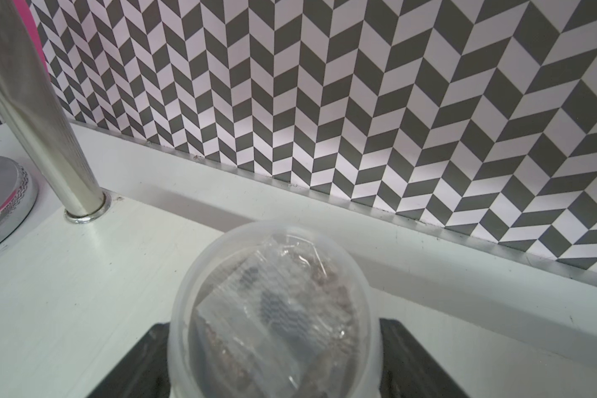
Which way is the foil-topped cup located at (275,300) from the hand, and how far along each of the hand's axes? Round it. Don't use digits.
zero centimetres to the right; one centimetre up; zero centimetres forward
